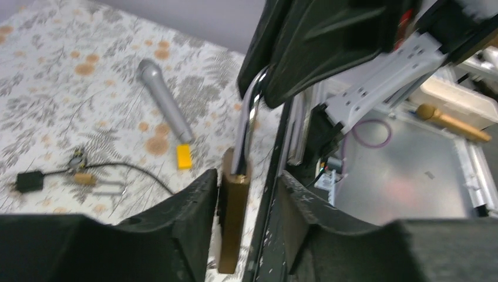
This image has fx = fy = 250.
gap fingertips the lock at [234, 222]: 33 millimeters
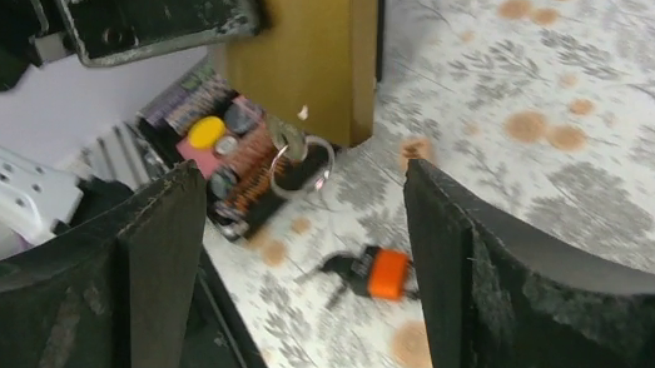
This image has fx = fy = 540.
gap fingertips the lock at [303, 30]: 41 millimeters
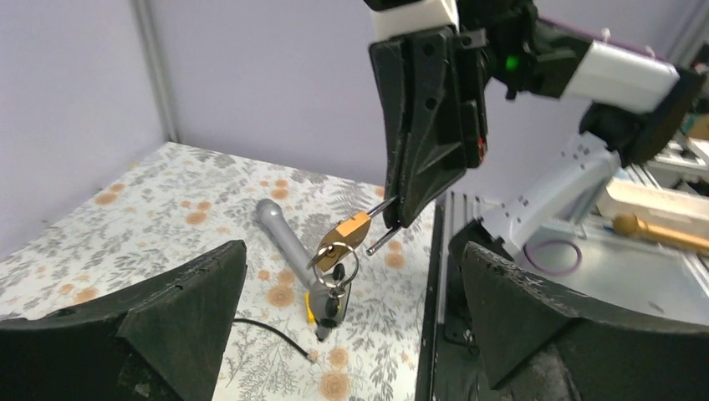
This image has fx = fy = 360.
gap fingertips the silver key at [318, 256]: 35 millimeters
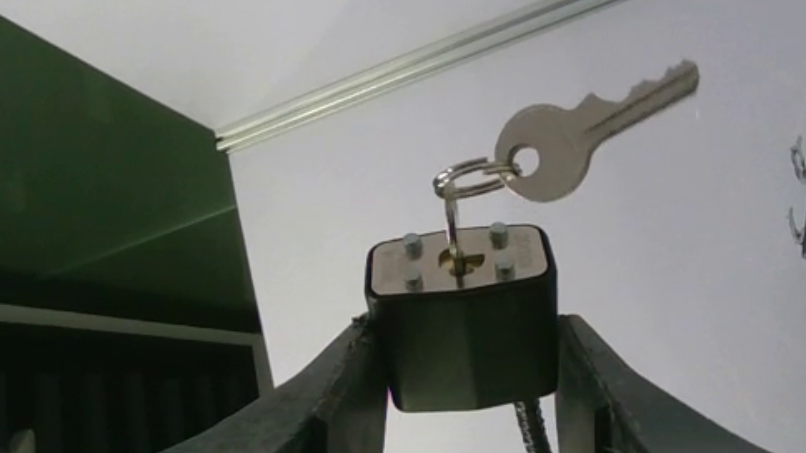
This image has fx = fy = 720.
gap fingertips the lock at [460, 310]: 22 millimeters
